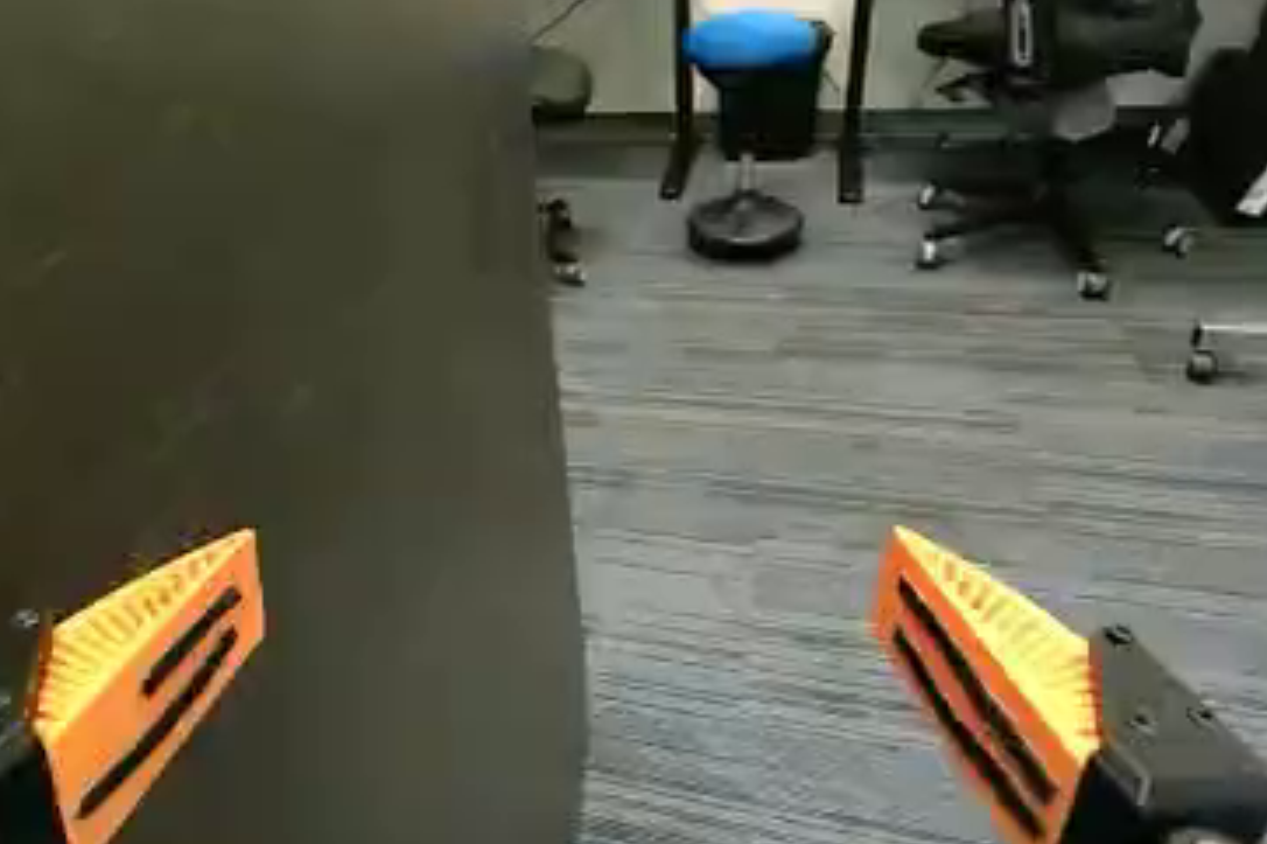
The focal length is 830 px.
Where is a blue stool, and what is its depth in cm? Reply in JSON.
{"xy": [761, 57], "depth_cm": 196.5}
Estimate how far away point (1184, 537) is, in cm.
131.5
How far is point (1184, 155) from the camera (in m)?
2.430
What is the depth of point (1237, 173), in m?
2.183
